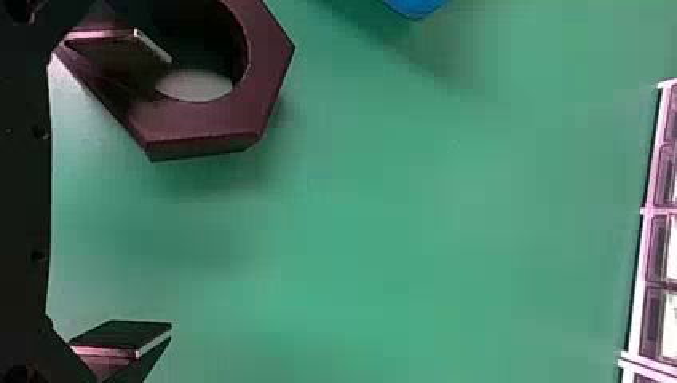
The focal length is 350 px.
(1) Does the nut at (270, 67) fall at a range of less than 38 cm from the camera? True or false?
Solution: True
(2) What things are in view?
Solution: A dark hexagonal nut, part of a blue object, a clear compartmented item, and a black gripper on a green surface.
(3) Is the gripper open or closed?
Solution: The gripper is open, with its two fingers spread apart.
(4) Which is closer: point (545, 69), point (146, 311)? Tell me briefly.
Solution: Looks like point (146, 311).
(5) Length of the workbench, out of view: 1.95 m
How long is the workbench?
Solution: 1.95 m
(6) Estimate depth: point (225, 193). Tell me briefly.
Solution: Around 19.8 cm.
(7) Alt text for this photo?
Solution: Robot gripper beside a hexagonal object
